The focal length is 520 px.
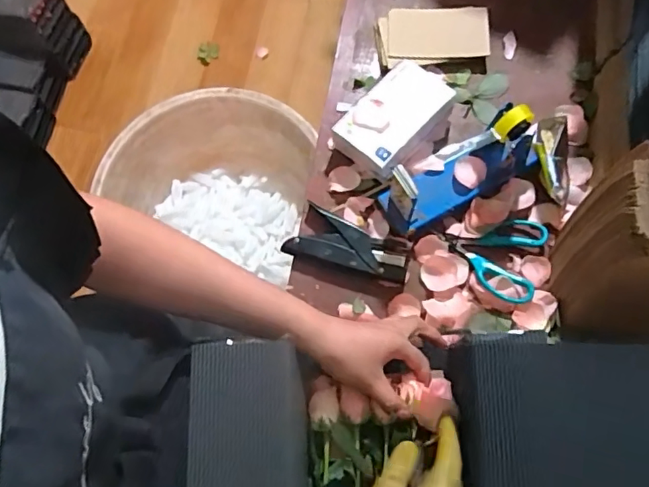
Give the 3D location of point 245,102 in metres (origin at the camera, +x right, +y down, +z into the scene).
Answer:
(-0.200, -0.355, 1.327)

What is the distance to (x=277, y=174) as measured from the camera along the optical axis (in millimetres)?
1493

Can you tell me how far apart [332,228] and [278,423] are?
0.903ft

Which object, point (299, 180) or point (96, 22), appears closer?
point (299, 180)

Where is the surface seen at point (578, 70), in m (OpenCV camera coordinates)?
(0.358, -0.245, 0.721)

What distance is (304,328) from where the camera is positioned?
1.569ft

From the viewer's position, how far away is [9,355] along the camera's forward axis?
0.24m

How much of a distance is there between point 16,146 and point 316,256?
0.42m

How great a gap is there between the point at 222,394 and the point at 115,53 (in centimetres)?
184.9

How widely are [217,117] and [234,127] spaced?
0.172 feet

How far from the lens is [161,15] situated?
196.8cm

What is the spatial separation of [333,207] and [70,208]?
1.370ft

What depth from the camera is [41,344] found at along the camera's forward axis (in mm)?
260

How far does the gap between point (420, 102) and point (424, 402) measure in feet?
1.20

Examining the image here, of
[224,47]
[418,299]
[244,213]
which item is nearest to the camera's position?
[418,299]

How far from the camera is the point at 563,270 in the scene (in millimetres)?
586

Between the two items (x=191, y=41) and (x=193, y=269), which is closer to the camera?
(x=193, y=269)

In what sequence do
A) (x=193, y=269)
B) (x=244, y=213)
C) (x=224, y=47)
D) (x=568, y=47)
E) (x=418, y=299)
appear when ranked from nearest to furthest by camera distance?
(x=193, y=269)
(x=418, y=299)
(x=568, y=47)
(x=244, y=213)
(x=224, y=47)

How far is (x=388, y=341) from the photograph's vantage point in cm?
49.9

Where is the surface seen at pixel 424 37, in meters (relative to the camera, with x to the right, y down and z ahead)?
(0.141, -0.291, 0.732)

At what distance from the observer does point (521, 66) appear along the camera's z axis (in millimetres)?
731

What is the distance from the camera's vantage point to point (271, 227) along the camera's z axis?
1.43 metres
